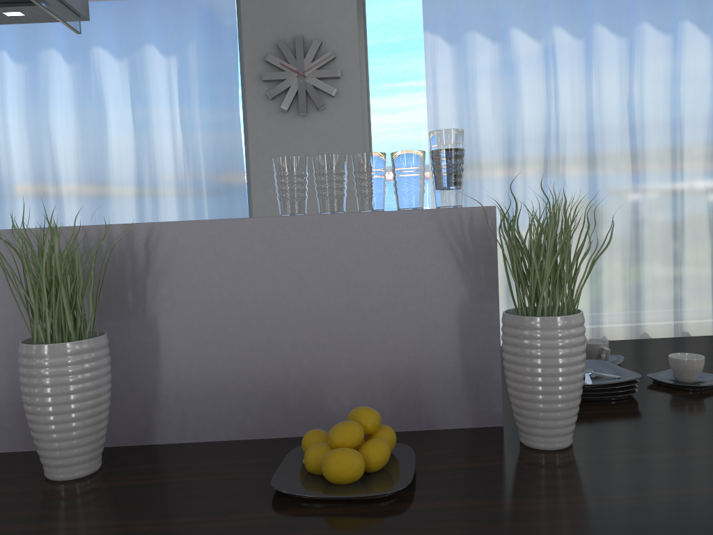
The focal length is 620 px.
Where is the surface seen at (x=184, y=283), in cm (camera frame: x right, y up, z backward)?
(-34, -3, -123)

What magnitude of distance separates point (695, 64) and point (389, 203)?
2241mm

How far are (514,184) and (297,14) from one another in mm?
1819

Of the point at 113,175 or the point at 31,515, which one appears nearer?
the point at 31,515

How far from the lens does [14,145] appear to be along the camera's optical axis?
410 centimetres

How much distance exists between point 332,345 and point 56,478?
54 cm

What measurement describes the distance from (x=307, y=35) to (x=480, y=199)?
1575 millimetres

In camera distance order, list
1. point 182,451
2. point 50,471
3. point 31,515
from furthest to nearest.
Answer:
point 182,451, point 50,471, point 31,515

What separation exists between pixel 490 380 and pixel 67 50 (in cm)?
388

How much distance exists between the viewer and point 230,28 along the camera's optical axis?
4.08 metres

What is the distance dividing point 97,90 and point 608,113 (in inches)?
135

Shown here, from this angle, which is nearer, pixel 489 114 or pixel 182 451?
pixel 182 451

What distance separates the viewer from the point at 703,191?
13.6ft

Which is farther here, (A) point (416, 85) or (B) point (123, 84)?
(A) point (416, 85)

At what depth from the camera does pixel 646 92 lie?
417 cm

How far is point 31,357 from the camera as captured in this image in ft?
3.41

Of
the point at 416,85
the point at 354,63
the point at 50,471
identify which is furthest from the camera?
the point at 416,85

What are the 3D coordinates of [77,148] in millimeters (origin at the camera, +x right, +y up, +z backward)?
(-1835, 786, -4063)

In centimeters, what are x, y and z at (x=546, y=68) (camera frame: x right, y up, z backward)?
(126, 132, -409)

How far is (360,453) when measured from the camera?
39.9 inches

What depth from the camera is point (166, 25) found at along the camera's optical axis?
13.2 ft

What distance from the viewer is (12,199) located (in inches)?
163

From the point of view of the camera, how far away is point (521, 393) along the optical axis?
1108 millimetres
